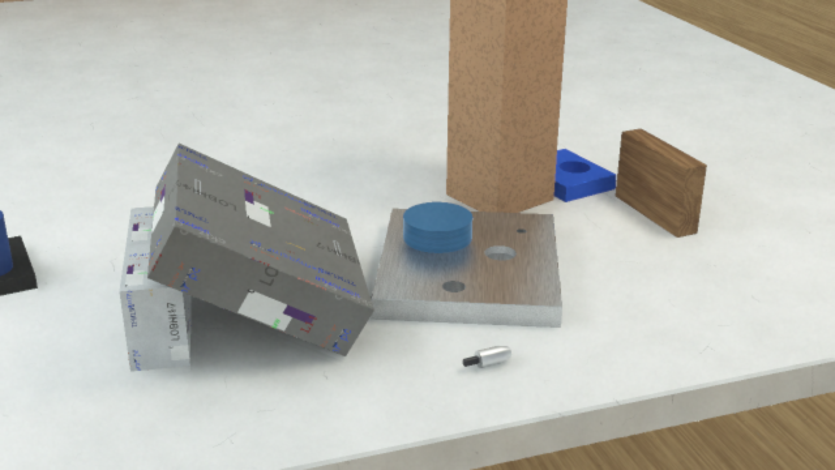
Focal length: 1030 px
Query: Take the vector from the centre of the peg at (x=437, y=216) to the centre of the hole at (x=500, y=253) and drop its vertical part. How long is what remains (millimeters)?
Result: 55 millimeters.
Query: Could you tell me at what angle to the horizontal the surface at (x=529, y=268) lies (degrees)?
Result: 0°.
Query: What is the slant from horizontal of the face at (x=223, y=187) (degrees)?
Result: 30°.
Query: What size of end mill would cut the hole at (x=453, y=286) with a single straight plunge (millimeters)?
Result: 17 millimeters.
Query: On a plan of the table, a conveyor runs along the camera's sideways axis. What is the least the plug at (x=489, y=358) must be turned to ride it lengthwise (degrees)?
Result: 24°.
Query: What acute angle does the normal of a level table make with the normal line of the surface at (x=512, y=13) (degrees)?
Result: 90°.
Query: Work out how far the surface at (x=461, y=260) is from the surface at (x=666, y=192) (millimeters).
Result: 199 millimeters.
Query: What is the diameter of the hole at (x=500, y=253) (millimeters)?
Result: 25 millimeters.
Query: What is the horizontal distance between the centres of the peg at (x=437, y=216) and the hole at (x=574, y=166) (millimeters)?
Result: 201 millimeters.
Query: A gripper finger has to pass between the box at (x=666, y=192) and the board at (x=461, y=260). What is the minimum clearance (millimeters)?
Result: 90 millimeters.
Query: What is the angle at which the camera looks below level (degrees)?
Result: 26°.
